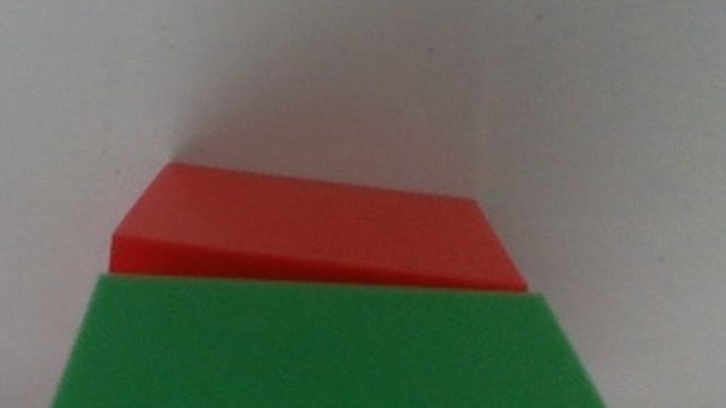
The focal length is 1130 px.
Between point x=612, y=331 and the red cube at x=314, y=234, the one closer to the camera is the red cube at x=314, y=234.
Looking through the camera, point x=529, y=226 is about 0.18 m away.
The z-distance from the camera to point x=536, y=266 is 0.18 m.
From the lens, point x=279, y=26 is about 0.17 m away.
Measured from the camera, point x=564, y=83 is 0.18 m away.
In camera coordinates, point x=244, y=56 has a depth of 0.17 m.
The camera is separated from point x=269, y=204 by 0.15 m.
